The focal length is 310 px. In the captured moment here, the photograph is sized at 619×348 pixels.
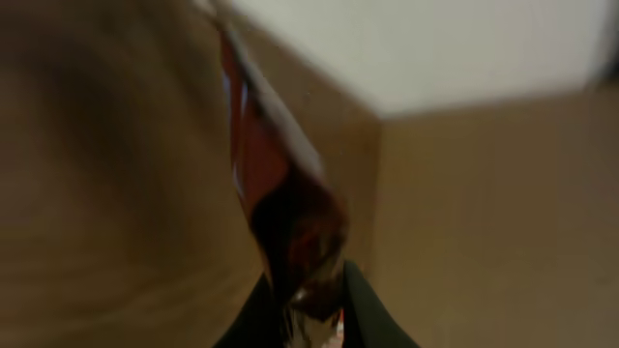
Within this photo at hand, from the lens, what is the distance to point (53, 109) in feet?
0.77

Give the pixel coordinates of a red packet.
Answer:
[276,184]

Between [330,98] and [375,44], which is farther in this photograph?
[330,98]

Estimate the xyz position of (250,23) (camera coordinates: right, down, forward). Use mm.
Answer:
(-70, -186, 390)

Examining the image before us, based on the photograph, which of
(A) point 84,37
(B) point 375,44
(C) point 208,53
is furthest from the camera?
(B) point 375,44

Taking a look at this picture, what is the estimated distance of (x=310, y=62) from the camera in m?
0.48

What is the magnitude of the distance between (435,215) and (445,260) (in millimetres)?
87

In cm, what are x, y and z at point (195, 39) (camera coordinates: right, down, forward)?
(-11.7, -14.0, 32.8)

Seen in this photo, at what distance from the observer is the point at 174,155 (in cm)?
30.9

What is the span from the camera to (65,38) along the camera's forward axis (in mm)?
240

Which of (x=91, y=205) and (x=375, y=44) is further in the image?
(x=375, y=44)

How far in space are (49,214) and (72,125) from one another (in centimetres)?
6.9

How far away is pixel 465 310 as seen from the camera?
56.5 cm

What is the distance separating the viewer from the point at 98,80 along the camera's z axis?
10.11 inches

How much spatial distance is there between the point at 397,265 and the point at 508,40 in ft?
1.43

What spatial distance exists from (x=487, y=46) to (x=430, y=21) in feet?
0.37

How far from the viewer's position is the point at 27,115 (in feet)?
0.73

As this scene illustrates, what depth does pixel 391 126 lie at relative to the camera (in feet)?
2.28
